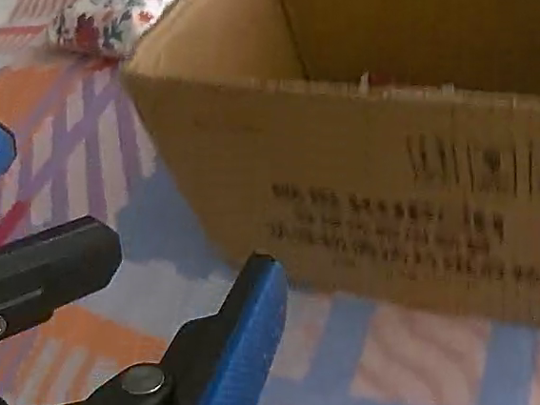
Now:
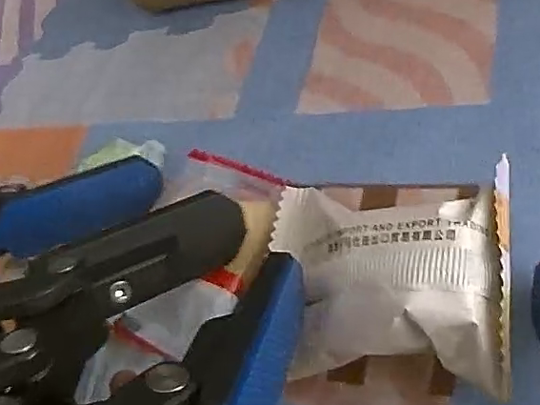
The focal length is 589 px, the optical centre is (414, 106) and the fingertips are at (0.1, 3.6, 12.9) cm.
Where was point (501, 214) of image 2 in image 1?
out of view
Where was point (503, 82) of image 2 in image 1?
[483, 404]
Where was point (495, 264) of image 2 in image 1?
out of view
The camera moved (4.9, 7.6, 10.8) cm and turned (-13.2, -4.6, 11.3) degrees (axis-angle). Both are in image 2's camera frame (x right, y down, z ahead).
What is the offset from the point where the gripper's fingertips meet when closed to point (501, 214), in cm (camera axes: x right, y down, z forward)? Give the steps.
In image 1: out of view, so can't triangulate
Estimated depth ~ 11.9 cm
Right of the camera = (x - centre x) * depth / focal length = (501 - 414) * 11.9 / 589 = 1.8 cm
Down from the camera = (y - centre y) * depth / focal length = (214 - 106) * 11.9 / 589 = 2.2 cm
Offset = (right, down, depth) - fingertips = (1.8, 2.2, 11.9) - (0.1, 3.6, 12.9) = (1.7, -1.4, -1.0) cm
Would the fingertips close on that exact spot? maybe
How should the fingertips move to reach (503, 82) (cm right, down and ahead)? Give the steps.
In image 1: (483, 404)
Lens distortion: too large to triangulate
Estimated depth ~ 16.2 cm
Right of the camera = (x - centre x) * depth / focal length = (503 - 414) * 16.2 / 589 = 2.4 cm
Down from the camera = (y - centre y) * depth / focal length = (82 - 106) * 16.2 / 589 = -0.7 cm
Offset = (right, down, depth) - fingertips = (2.4, -0.7, 16.2) - (0.1, 3.6, 12.9) = (2.3, -4.3, 3.3) cm
Would the fingertips close on that exact spot? no
